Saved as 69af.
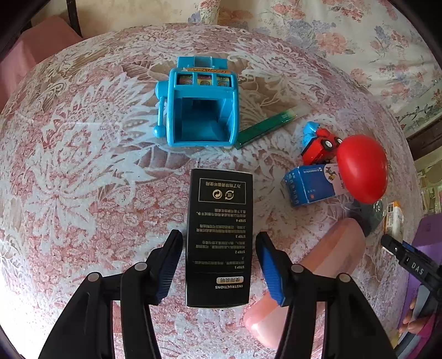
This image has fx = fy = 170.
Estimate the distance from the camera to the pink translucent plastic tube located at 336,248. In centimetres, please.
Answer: Approx. 11.4 centimetres
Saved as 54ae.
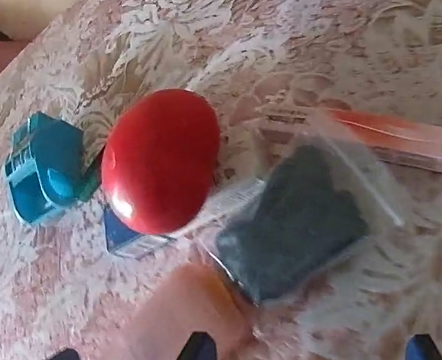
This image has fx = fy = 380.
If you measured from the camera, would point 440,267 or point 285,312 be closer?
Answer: Point 440,267
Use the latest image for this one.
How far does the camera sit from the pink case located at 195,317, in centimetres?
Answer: Approx. 16.8 centimetres
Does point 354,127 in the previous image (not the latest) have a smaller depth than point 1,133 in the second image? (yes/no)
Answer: Yes
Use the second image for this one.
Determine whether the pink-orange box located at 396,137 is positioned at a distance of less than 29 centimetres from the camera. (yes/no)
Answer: Yes
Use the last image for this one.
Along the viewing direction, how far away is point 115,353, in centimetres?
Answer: Approx. 18.7 centimetres
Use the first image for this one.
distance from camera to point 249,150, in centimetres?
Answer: Approx. 15.3 centimetres
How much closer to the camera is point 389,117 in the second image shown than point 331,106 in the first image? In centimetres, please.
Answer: 4.4 centimetres
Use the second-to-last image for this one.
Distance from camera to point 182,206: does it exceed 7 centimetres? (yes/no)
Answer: Yes
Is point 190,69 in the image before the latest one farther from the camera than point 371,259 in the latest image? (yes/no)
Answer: No
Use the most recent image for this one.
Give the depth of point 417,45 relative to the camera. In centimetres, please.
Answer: Approx. 17.8 centimetres
